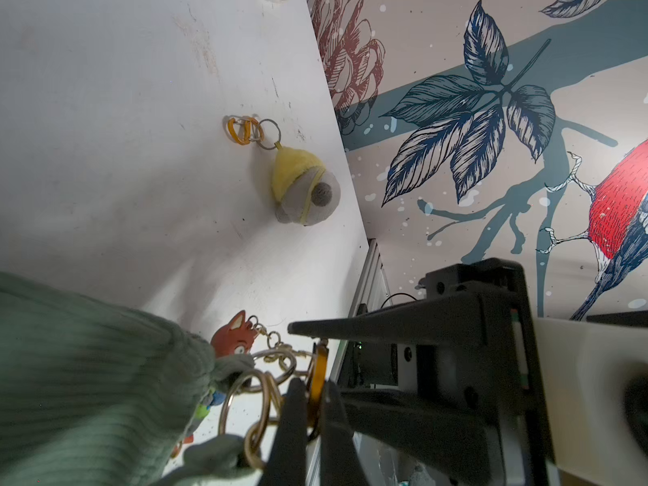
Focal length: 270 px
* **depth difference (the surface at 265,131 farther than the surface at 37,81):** 0.173 meters
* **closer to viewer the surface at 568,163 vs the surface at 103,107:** the surface at 103,107
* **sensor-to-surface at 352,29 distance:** 0.519 meters
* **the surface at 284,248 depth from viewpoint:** 0.301 meters
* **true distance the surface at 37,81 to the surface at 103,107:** 0.027 meters
